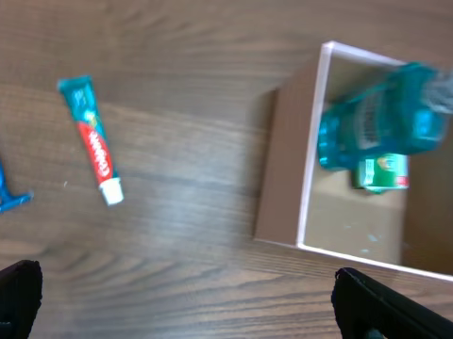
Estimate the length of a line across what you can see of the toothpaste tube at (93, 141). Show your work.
True span ≈ 14.4 cm
Opposite edges: (72, 78), (114, 204)
Apparent span = √((114 - 72)² + (204 - 78)²) = 133 px
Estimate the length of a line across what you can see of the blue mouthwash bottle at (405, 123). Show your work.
True span ≈ 7.3 cm
Opposite edges: (393, 71), (413, 153)
Apparent span = √((413 - 393)² + (153 - 71)²) = 84 px
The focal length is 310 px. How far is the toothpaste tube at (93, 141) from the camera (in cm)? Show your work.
Depth = focal length × true span / apparent span = 310 × 14.4 / 133 = 33.6 cm
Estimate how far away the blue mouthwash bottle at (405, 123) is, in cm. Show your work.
Depth = focal length × true span / apparent span = 310 × 7.3 / 84 = 26.9 cm
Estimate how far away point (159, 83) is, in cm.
35.2
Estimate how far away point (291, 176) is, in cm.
27.6
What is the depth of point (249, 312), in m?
0.327
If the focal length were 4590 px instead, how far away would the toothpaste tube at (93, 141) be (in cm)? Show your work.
Depth = focal length × true span / apparent span = 4590 × 14.4 / 133 = 497.0 cm
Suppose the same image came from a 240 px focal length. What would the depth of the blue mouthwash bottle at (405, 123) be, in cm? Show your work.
Depth = focal length × true span / apparent span = 240 × 7.3 / 84 = 20.9 cm
